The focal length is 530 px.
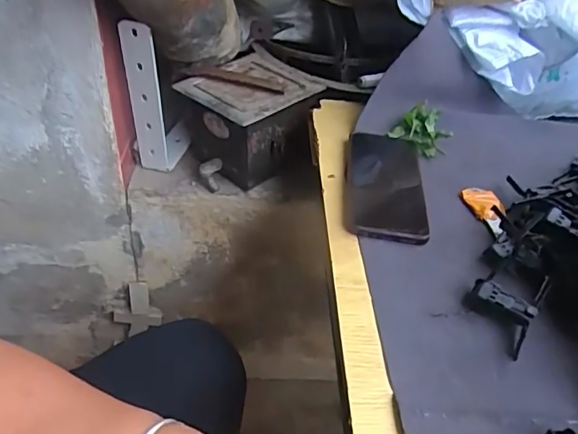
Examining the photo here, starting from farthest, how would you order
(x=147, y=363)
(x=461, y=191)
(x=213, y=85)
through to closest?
(x=213, y=85) > (x=461, y=191) > (x=147, y=363)

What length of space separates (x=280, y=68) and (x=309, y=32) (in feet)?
0.38

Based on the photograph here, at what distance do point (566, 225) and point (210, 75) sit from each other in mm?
434

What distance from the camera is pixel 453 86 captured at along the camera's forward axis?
2.333 feet

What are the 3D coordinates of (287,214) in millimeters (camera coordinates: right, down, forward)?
(-2, -3, 680)

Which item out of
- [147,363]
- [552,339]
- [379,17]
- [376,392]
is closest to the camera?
[376,392]

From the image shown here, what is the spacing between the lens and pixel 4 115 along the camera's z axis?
57.6cm

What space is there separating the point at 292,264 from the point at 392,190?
20.2 cm

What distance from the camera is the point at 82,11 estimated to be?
1.675 ft

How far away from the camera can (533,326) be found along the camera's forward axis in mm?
415

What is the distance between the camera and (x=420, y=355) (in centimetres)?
39.3

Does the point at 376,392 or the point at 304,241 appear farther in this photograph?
the point at 304,241

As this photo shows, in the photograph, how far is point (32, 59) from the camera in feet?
1.77

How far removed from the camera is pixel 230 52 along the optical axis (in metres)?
0.68

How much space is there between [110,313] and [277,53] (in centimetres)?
45.5

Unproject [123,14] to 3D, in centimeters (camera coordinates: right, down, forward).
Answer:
(-17.0, -20.8, 54.0)

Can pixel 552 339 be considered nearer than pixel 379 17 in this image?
Yes

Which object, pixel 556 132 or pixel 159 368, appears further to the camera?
pixel 556 132

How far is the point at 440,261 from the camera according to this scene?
0.47 m

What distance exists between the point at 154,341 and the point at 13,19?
1.119 feet

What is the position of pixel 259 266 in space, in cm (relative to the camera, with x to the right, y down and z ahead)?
(-4.2, 7.1, 74.9)

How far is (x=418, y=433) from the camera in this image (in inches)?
13.53

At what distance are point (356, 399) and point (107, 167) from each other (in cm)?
42.0
